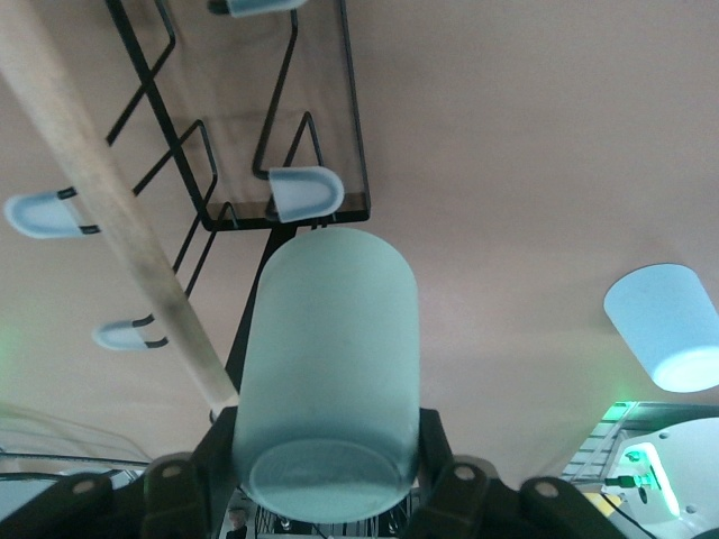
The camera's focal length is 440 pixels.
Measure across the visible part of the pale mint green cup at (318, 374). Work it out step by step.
True span ≈ 5.8 cm
Edge pixels: (244, 370), (419, 380)
Apparent span = √((419 - 244)² + (380 - 370)²) = 175 px
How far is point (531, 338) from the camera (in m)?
0.430
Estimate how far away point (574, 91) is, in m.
0.268
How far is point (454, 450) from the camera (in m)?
0.602
